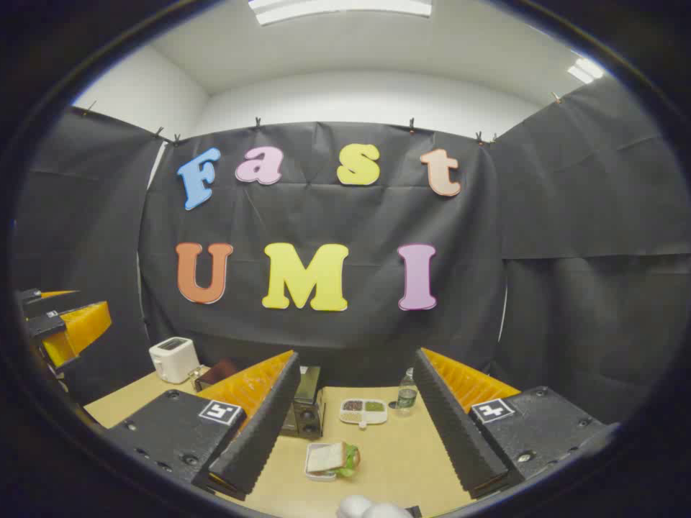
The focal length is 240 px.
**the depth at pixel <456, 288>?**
Approximately 88.0 cm.

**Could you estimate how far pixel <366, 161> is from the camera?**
Approximately 94.3 cm.

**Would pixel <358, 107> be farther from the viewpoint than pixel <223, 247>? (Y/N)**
Y.

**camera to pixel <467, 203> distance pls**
Approximately 91.0 cm.

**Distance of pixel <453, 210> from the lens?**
Approximately 91.0 cm.

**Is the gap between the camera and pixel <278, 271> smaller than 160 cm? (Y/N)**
Y.

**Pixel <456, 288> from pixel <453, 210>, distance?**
Approximately 38.4 cm.

